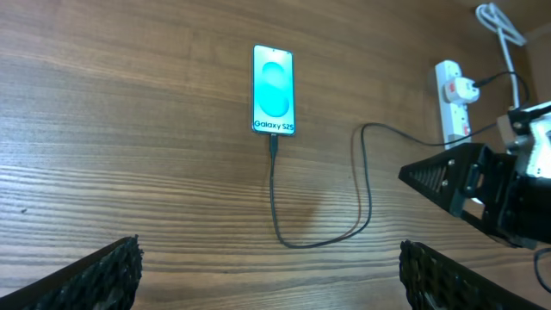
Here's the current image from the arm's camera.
Forward gap along the gripper's pointing direction between gripper tips and the phone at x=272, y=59?
=> 40.3 centimeters
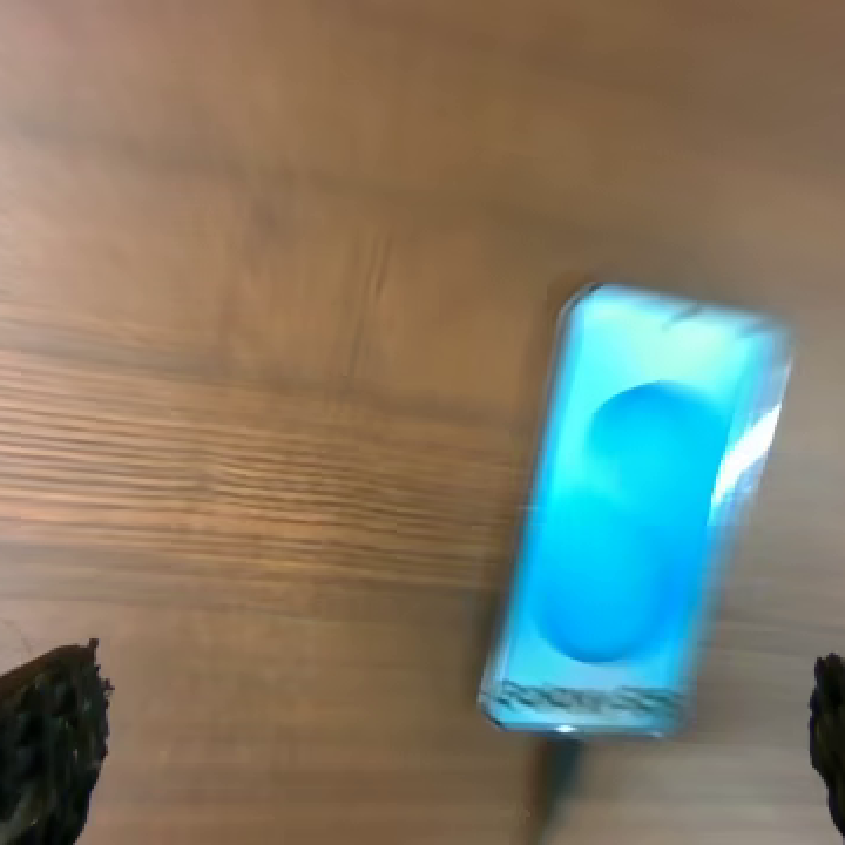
Forward gap along the gripper's pointing direction between gripper tips and the phone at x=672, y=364?
=> 14.9 centimeters
